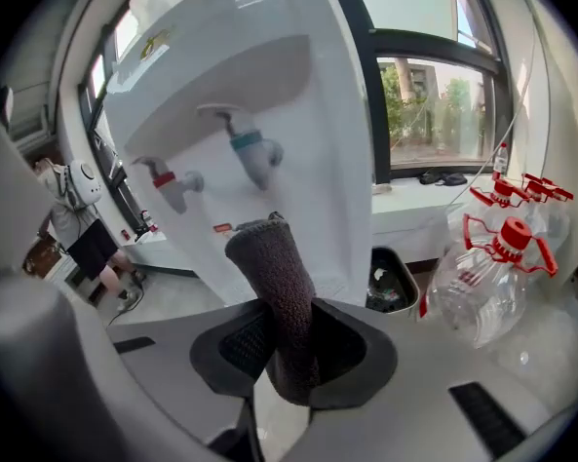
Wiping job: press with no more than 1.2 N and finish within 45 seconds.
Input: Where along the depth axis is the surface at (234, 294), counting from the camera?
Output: About 28.7 cm.
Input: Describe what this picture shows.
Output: A gripper holds a rolled dark cloth in front of a white water dispenser with two taps, with large clear bottles with red caps on the right, a window behind, and a person standing on the left.
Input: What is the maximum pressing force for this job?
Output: 1.2 N
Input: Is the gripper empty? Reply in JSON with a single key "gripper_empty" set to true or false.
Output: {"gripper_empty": false}
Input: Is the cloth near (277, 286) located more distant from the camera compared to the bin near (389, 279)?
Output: No.
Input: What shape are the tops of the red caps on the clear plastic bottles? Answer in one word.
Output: Round
